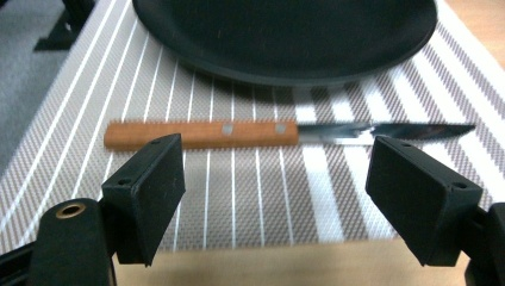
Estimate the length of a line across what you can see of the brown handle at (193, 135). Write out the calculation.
Physical span ≈ 9.8 cm
Edge pixels: (104, 137), (297, 134)
Span in the image = √((297 − 104)² + (137 − 134)²) = 193 px
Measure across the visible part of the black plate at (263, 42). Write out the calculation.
Physical span ≈ 15.2 cm
Edge pixels: (163, 42), (424, 42)
Span in the image = 424 − 163 = 261 px
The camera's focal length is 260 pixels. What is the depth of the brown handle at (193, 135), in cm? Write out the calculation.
Distance = focal length × physical span ÷ span in the image = 260 × 9.8 ÷ 193 = 13.2 cm
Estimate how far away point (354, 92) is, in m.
0.165
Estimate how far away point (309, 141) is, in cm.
14.1
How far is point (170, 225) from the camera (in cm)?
11.7
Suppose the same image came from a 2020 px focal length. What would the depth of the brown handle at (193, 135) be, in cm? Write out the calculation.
Distance = focal length × physical span ÷ span in the image = 2020 × 9.8 ÷ 193 = 102.6 cm
